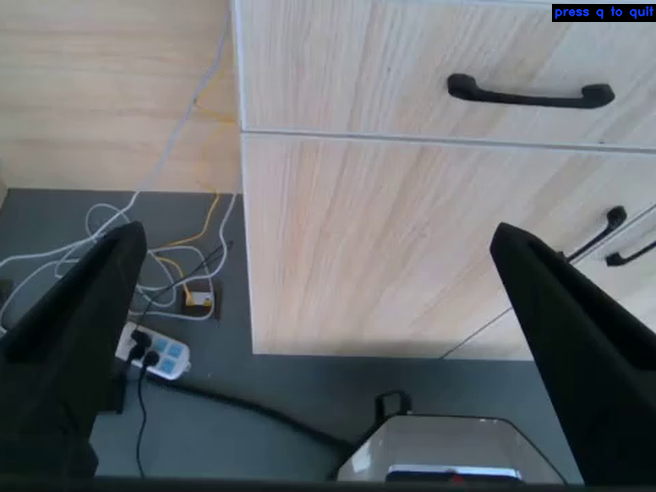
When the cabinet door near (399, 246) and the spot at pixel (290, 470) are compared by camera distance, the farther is the spot at pixel (290, 470).
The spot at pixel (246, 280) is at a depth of 121.4 cm.
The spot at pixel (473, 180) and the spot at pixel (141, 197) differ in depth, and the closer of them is the spot at pixel (473, 180).
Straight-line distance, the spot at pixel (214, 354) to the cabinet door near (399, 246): 66.6 cm.
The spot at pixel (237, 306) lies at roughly 117.5 cm from the camera.
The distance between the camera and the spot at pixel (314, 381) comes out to 111.9 cm.
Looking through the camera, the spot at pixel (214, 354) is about 111.2 cm away.
